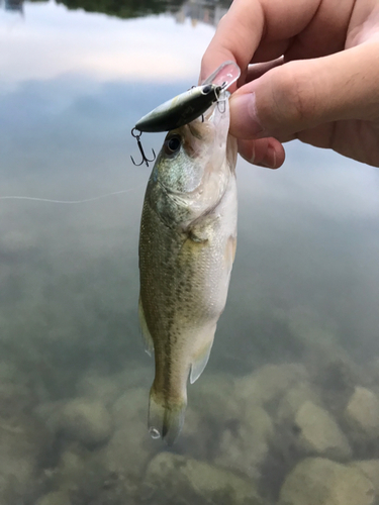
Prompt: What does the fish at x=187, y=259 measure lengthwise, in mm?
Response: approximately 134mm

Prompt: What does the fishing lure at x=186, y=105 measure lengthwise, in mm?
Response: approximately 46mm

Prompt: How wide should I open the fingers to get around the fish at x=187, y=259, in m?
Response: approximately 0.036m

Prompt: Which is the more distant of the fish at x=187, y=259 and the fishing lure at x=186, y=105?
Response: the fish

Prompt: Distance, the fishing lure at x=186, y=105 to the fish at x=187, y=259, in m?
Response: approximately 0.056m

